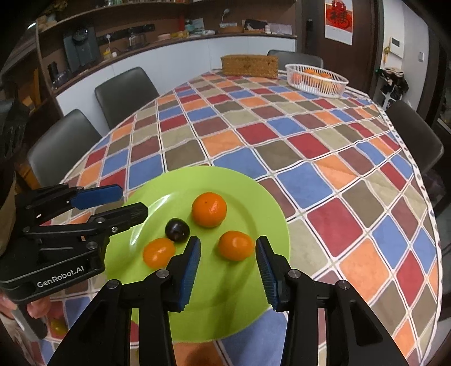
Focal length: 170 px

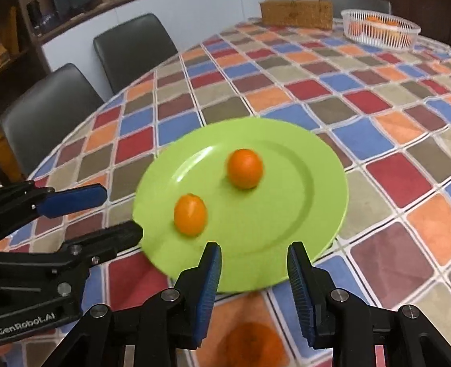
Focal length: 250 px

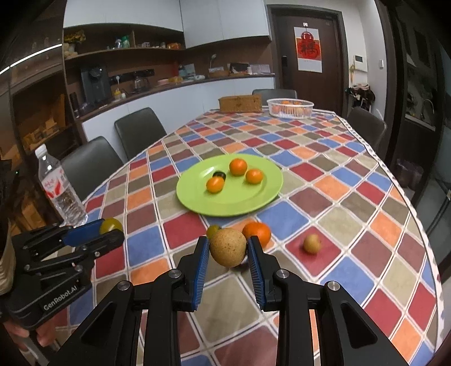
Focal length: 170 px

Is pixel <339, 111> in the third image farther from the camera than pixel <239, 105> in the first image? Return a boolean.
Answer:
true
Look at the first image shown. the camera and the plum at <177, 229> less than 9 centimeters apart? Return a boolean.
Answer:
false
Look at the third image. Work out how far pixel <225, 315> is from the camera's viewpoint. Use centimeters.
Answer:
about 16.7 centimeters
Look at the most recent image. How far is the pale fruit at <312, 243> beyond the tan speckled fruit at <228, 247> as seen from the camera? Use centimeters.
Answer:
about 9.3 centimeters
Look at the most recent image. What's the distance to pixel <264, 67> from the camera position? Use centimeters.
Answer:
about 168.4 centimeters
